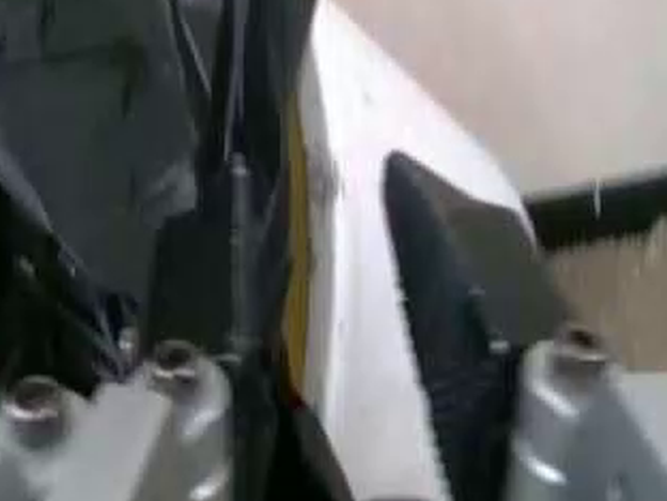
Depth-wise, the spot at (377, 3) or the spot at (650, 320): which comes first?
The spot at (377, 3)

Give me the range from the camera to the spot at (520, 90).
21.8in

How far does the camera sit from the spot at (507, 71)?
21.3in

